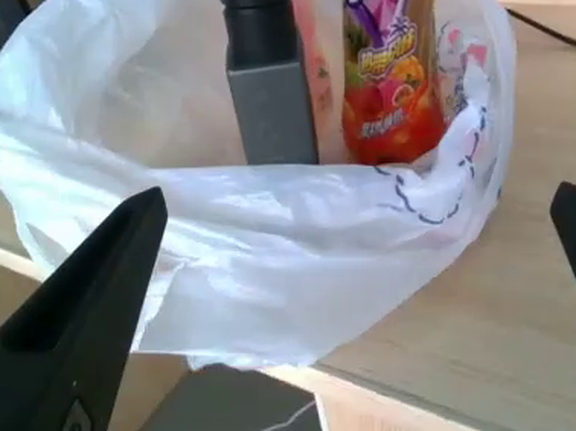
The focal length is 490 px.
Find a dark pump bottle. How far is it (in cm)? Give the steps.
Position in the image: (267, 61)
Edges: (227, 67), (302, 55)
Size in pixels = √((302 − 227)² + (67 − 55)²) = 76 px
Real size ≈ 3.2 cm
Distance = focal length × real size / size in pixels = 490 × 3.2 / 76 = 20.6 cm
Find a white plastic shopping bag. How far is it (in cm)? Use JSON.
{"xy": [282, 238], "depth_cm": 20.3}
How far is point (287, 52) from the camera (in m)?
0.206
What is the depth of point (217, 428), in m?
1.227
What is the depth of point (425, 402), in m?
0.195
